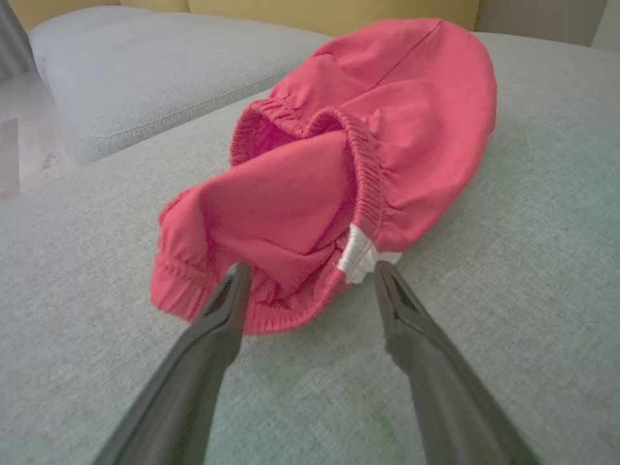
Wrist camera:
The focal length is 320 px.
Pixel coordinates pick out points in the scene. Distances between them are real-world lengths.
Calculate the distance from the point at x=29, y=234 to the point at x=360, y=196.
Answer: about 9.4 inches
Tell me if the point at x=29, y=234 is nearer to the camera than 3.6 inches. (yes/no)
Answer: no
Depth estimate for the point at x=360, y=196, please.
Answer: about 5.1 inches
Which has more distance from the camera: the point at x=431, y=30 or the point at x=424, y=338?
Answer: the point at x=431, y=30
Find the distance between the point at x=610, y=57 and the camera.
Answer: about 15.9 inches
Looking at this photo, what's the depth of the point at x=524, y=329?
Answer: about 5.5 inches
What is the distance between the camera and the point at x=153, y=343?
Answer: about 5.6 inches
